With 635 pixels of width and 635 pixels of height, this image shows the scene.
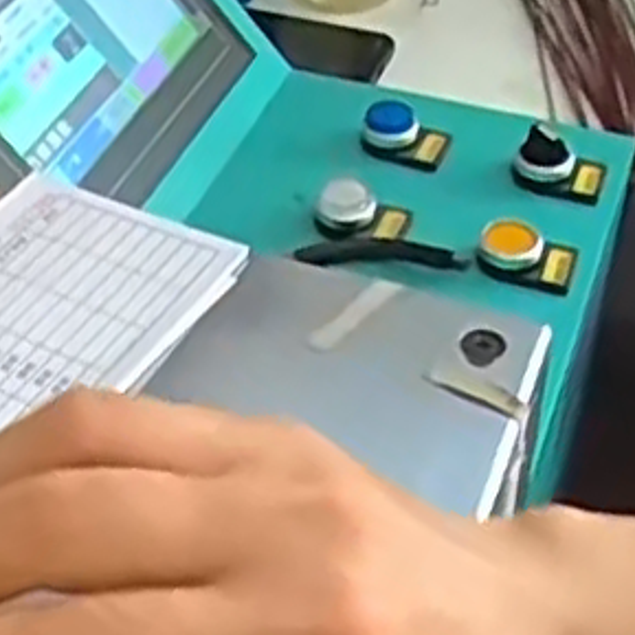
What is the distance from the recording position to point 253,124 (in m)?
0.71

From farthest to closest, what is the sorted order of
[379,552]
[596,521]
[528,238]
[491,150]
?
1. [491,150]
2. [528,238]
3. [596,521]
4. [379,552]

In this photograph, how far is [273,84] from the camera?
0.72m

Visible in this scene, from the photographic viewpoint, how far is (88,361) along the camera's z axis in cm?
42.8

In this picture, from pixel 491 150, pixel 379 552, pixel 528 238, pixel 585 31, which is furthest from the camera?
pixel 585 31

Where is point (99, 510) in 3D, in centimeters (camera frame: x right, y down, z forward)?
(-3.5, 3.1, 20.7)

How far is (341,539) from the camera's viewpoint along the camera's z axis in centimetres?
22.4

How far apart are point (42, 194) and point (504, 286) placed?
0.22 meters

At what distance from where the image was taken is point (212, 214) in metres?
0.67

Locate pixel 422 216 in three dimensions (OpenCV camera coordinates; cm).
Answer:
(5.2, -5.0, 64.5)

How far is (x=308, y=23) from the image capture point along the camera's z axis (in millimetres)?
823

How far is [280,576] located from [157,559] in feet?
0.07

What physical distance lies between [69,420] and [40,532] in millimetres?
23

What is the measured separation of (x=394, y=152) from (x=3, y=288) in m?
0.28

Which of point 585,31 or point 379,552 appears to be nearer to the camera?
point 379,552

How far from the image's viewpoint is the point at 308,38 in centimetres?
83.3

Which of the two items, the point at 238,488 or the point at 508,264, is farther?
the point at 508,264

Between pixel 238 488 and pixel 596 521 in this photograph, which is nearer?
pixel 238 488

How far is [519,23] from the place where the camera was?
2.775 feet

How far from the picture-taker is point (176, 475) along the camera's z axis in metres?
0.22

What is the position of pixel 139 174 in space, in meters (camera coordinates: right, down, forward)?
(-0.086, -0.069, 0.622)

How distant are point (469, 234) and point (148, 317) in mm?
241

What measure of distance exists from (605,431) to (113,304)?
1.06 metres
